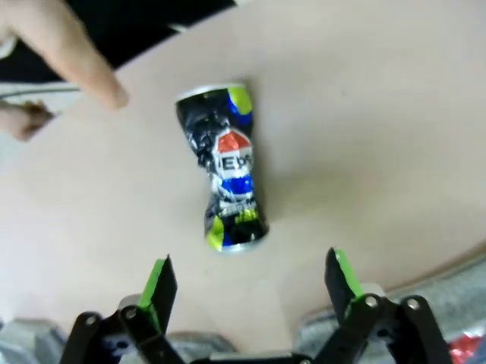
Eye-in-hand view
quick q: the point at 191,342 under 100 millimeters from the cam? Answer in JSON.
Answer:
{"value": false}
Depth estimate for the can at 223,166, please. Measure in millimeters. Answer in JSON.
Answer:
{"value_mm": 180}
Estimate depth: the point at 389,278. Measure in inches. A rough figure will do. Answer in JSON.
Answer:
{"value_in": 9}
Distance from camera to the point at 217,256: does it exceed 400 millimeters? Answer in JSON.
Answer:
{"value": false}
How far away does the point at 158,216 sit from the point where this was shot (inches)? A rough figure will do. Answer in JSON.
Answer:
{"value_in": 10}
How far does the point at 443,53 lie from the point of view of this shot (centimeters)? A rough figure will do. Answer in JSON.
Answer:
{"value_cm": 16}
